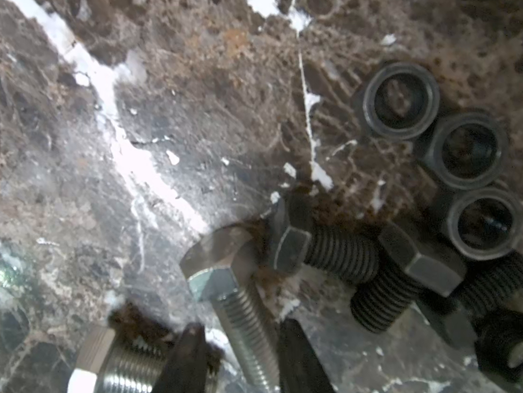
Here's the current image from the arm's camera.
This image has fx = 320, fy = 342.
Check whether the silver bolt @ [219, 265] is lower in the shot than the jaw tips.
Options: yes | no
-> no
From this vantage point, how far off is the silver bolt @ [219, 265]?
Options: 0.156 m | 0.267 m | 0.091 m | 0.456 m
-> 0.091 m
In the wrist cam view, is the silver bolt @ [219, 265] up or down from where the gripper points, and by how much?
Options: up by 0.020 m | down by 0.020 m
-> up by 0.020 m
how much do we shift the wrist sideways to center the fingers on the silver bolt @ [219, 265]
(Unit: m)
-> Left by 0.006 m.
